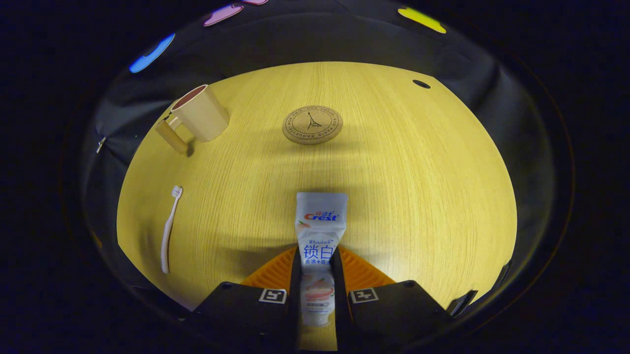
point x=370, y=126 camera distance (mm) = 221
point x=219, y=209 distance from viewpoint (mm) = 182
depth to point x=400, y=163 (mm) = 188
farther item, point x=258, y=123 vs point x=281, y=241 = point x=258, y=123
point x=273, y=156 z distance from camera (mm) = 211
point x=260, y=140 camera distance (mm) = 227
